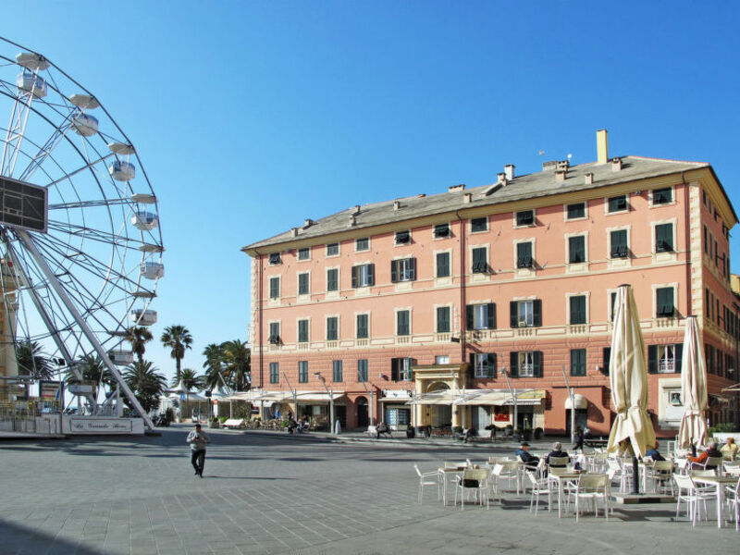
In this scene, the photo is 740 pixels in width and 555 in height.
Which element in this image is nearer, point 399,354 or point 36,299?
point 36,299

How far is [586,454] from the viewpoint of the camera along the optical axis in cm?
2269

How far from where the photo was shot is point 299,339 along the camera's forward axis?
56156 mm

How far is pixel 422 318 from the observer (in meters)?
49.8

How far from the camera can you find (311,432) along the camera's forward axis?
5069 cm

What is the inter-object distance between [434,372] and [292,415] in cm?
1275

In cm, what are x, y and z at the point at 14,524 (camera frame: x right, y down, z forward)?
(-568, 395, 1219)

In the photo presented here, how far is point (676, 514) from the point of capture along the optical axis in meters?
13.3

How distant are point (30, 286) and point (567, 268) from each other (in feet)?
94.6

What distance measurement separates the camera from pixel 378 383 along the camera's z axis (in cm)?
5147

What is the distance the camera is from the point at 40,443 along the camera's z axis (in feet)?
116

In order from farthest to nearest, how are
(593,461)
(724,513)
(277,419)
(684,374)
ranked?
1. (277,419)
2. (684,374)
3. (593,461)
4. (724,513)

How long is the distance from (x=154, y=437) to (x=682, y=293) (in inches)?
1152

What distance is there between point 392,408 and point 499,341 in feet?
30.5

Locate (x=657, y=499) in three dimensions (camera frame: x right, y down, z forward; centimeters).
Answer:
(552, 426, 1466)

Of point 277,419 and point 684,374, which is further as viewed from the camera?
point 277,419

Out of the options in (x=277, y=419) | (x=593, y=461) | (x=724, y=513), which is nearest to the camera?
(x=724, y=513)

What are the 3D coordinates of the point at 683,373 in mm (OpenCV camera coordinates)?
(9340, 2856, 22750)

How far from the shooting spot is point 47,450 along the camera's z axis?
3072 cm

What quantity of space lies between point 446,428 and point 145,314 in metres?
18.5

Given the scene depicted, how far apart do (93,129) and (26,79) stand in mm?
3879

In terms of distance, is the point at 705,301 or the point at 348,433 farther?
the point at 348,433

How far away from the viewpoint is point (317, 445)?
38.9 meters
